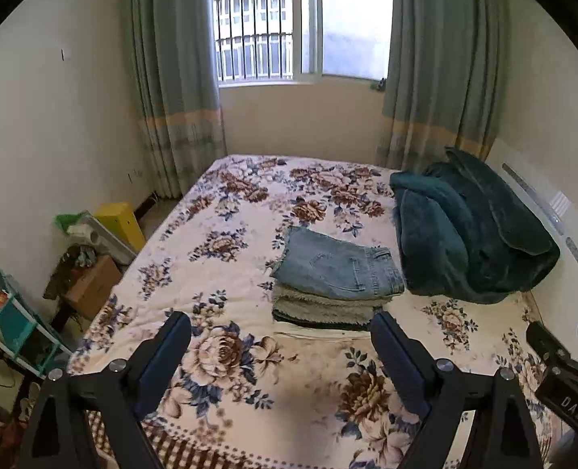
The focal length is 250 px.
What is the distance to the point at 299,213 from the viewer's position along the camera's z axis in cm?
112.3

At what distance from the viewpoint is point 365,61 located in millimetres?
1373

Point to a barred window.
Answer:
(256,25)

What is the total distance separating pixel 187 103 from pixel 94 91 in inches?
28.78

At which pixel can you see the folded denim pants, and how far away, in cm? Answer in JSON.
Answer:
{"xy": [338, 267], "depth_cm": 61.0}

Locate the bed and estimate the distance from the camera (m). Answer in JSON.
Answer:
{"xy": [237, 394], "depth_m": 0.532}

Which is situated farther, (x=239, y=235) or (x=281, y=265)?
(x=239, y=235)

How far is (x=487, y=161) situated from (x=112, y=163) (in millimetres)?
2795

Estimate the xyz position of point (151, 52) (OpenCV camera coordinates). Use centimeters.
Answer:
(-98.3, -135.2, 124.0)

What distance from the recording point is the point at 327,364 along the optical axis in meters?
0.609

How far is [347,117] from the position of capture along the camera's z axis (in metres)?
1.539

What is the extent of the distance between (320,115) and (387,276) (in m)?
1.356

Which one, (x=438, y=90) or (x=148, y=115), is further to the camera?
(x=148, y=115)

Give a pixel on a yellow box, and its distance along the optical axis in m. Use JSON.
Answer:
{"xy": [120, 223], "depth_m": 1.394}

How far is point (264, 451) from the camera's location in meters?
0.414

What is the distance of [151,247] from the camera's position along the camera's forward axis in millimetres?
998

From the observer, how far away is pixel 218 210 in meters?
1.156

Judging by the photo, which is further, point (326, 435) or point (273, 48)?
point (273, 48)

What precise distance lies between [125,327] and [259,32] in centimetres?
200.4

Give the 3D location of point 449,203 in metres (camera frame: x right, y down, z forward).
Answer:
(0.669, -0.137, 0.878)

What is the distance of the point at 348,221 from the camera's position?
1083mm
